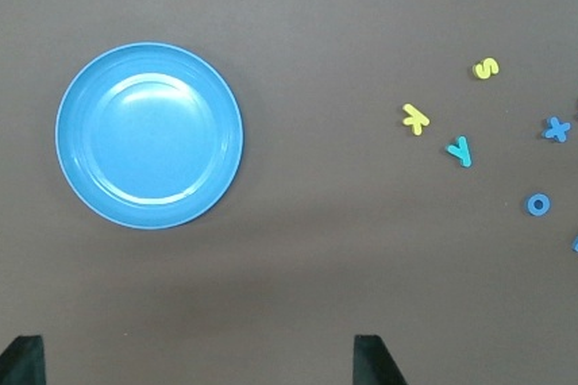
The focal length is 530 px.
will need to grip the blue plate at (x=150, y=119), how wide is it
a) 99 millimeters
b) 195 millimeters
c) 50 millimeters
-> b
